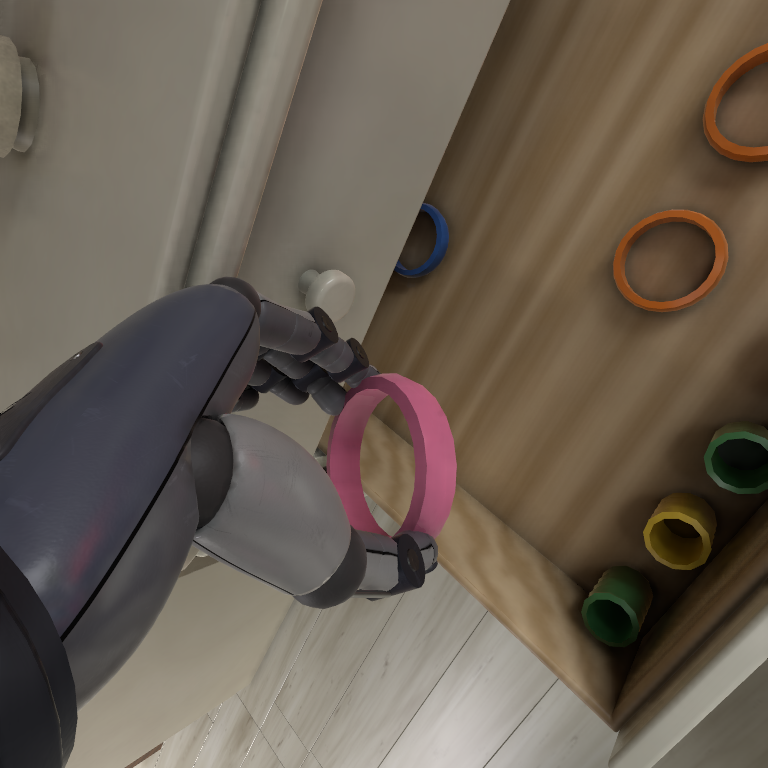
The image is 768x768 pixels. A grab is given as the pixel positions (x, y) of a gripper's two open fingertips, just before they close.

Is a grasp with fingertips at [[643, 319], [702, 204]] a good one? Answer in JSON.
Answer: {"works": true}

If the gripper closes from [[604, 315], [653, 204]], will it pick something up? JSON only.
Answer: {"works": false, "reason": "slips"}

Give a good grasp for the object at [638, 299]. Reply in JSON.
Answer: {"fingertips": [[619, 304], [726, 216]]}

